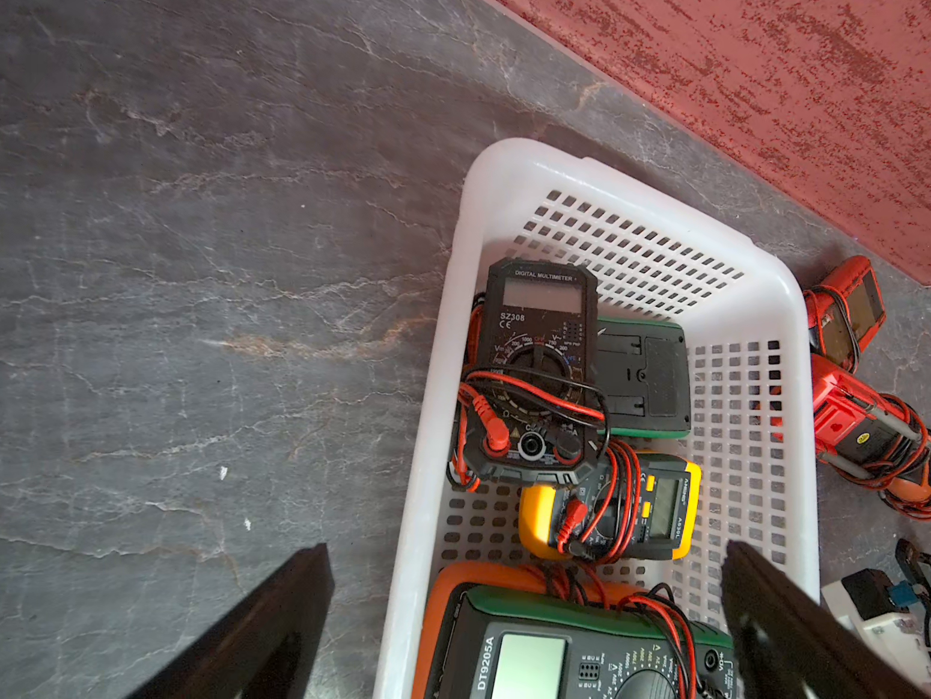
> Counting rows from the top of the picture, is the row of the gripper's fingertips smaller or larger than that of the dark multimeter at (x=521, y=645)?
smaller
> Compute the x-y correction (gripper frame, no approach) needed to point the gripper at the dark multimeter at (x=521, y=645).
left 0.1 centimeters, down 12.0 centimeters
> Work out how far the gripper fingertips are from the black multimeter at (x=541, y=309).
14.6 centimeters
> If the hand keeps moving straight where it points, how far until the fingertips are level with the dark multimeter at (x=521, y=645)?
4.6 centimeters
